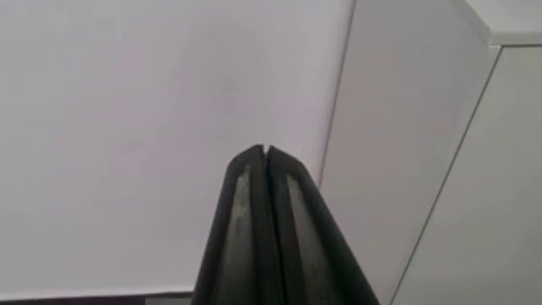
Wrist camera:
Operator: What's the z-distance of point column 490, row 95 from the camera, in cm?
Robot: approximately 34.2 centimeters
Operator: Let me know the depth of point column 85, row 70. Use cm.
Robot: approximately 58.8 centimeters
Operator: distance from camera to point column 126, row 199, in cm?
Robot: approximately 73.9 centimeters
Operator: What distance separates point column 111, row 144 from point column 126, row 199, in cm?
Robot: approximately 10.7 centimeters
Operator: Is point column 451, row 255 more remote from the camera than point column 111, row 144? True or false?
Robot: false
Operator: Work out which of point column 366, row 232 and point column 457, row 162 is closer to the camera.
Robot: point column 457, row 162
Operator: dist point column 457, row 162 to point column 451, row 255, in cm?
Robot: approximately 11.4 centimeters
